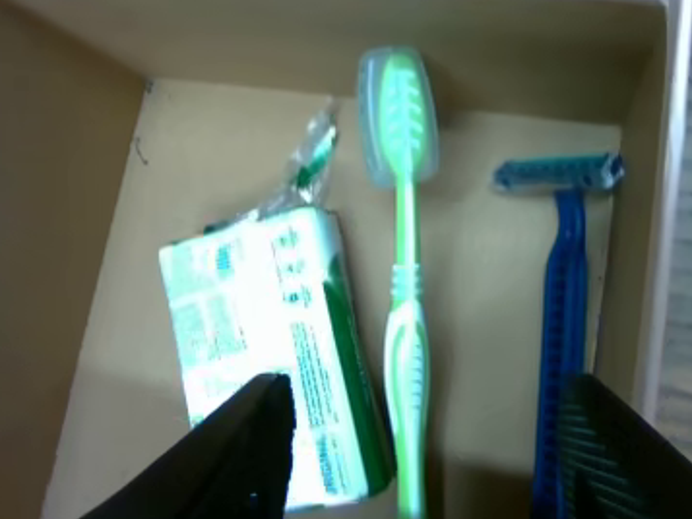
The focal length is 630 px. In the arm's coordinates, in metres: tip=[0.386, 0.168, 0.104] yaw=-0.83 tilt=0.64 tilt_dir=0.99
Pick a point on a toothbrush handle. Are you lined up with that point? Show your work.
Toothbrush handle: pixel (406, 322)
Going straight down, the gripper lands at: (479, 353)
Offset right in the picture ~ -0.017 m
Offset up in the picture ~ 0.011 m
Picture right, in the arm's axes = (cos(yaw), sin(yaw)) = (cos(-0.83), sin(-0.83)) = (0.675, -0.738)
Picture up, in the arm's axes = (-sin(yaw), cos(yaw)) = (0.738, 0.675)
Move = offset right * picture right + offset up * picture up = -0.017 * (0.675, -0.738) + 0.011 * (0.738, 0.675) = (-0.003, 0.020) m
New position = tip + move = (0.386, 0.168) + (-0.003, 0.020) = (0.383, 0.188) m
Length of the move = sqrt((-0.003)**2 + 0.020**2) = 0.02022 m
Lined up (within 0.02 m)? 0.02022 >= 0.02, so no
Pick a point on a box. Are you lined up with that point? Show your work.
Box: pixel (92, 70)
Going straight down, the gripper lands at: (479, 353)
Offset right in the picture ~ -0.129 m
Offset up in the picture ~ 0.094 m
Picture right, in the arm's axes = (cos(yaw), sin(yaw)) = (cos(-0.83), sin(-0.83)) = (0.675, -0.738)
Picture up, in the arm's axes = (-sin(yaw), cos(yaw)) = (0.738, 0.675)
Move = offset right * picture right + offset up * picture up = -0.129 * (0.675, -0.738) + 0.094 * (0.738, 0.675) = (-0.018, 0.159) m
New position = tip + move = (0.386, 0.168) + (-0.018, 0.159) = (0.368, 0.327) m
Length of the move = sqrt((-0.018)**2 + 0.159**2) = 0.160 m
Lined up (within 0.02 m)? 0.160 >= 0.02, so no
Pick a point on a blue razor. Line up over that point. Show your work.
Blue razor: pixel (565, 177)
Going straight down, the gripper lands at: (479, 353)
Offset right in the picture ~ 0.028 m
Offset up in the picture ~ 0.054 m
Picture right, in the arm's axes = (cos(yaw), sin(yaw)) = (cos(-0.83), sin(-0.83)) = (0.675, -0.738)
Picture up, in the arm's axes = (-sin(yaw), cos(yaw)) = (0.738, 0.675)
Move = offset right * picture right + offset up * picture up = 0.028 * (0.675, -0.738) + 0.054 * (0.738, 0.675) = (0.059, 0.016) m
New position = tip + move = (0.386, 0.168) + (0.059, 0.016) = (0.445, 0.184) m
Length of the move = sqrt(0.059**2 + 0.016**2) = 0.061 m
Lined up before moving (within 0.02 m)? 0.061 >= 0.02, so no
